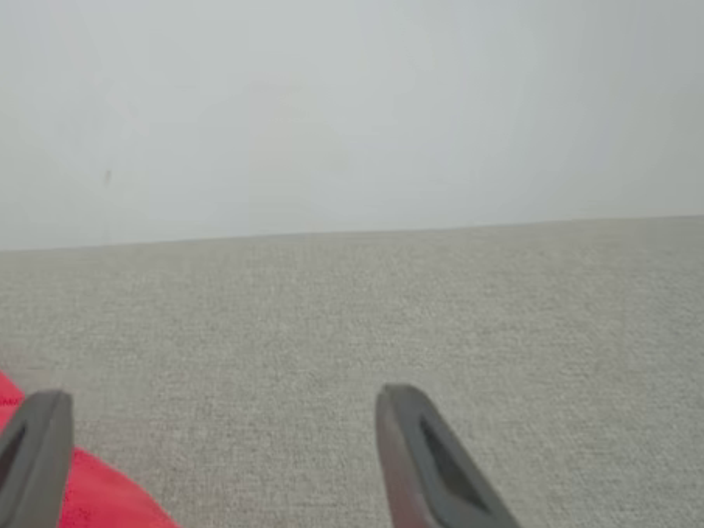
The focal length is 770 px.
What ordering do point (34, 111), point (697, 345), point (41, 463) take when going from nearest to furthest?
point (41, 463)
point (697, 345)
point (34, 111)

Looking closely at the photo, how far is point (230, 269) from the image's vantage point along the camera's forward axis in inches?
15.76

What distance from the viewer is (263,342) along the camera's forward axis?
0.323 metres

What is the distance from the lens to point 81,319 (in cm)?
34.3

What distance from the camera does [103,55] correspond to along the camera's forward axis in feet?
1.908

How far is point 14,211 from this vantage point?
0.613m

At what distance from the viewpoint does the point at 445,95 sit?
2.016 feet

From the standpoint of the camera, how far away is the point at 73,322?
0.339m

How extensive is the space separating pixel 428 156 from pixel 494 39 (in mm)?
93

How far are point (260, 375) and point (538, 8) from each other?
41.2 centimetres

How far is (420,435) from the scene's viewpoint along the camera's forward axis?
0.098m

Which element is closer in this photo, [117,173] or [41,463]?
[41,463]

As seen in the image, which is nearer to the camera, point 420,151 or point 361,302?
point 361,302

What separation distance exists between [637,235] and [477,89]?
0.197m

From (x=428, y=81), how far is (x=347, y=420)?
0.391 meters

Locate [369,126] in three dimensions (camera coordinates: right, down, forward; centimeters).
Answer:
(1.3, -10.4, 61.7)

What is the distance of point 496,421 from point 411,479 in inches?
7.57

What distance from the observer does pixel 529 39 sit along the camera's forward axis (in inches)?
23.92

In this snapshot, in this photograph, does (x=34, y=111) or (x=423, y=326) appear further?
(x=34, y=111)

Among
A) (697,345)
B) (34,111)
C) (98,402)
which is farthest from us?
(34,111)

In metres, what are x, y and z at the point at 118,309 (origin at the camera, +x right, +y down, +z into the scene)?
(-0.109, 0.021, 0.352)

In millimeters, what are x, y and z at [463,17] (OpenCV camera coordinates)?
(79, -175, 598)

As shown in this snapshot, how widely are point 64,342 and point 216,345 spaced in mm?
69
